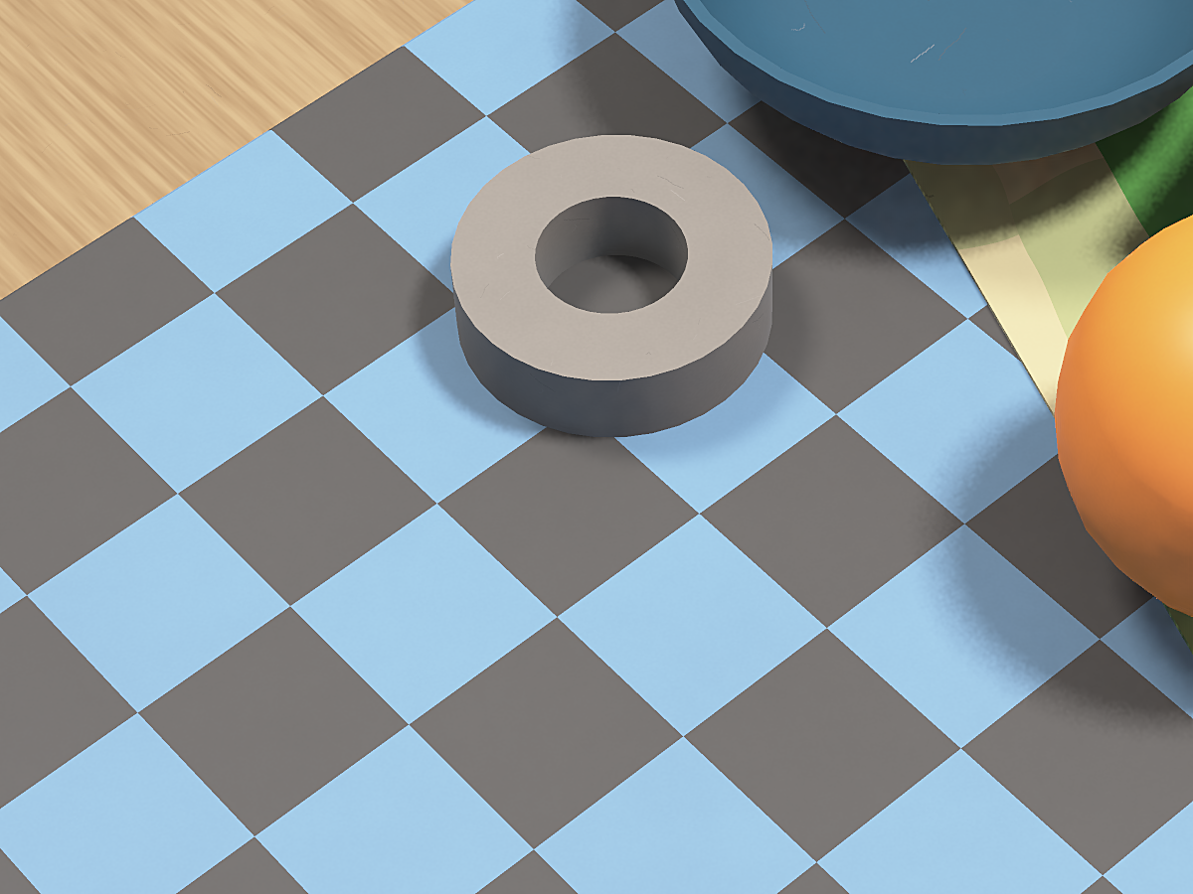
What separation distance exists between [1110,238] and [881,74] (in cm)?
6.6

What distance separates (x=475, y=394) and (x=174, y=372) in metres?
0.06

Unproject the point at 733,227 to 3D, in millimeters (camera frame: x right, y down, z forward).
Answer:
(29, -46, 740)

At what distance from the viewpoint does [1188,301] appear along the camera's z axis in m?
0.65

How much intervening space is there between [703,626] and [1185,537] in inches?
4.04

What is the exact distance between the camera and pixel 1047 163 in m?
0.77

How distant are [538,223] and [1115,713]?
6.31 inches

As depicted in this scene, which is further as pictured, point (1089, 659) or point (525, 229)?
point (525, 229)

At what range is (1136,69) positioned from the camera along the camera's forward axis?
0.78 m

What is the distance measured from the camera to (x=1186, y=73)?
73.4cm

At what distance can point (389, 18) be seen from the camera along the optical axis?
6.817 ft

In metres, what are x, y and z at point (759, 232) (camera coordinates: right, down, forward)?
(0.034, -0.045, 0.739)

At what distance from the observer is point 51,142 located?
2.03 metres

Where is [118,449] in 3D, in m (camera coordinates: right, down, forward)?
(-0.099, 0.001, 0.735)

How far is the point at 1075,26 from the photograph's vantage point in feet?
2.60

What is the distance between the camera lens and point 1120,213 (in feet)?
2.50

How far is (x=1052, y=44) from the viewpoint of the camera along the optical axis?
31.02 inches

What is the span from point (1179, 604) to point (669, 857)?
108mm

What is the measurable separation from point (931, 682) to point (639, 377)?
86mm

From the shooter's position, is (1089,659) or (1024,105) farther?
(1024,105)

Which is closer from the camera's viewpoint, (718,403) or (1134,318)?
(1134,318)
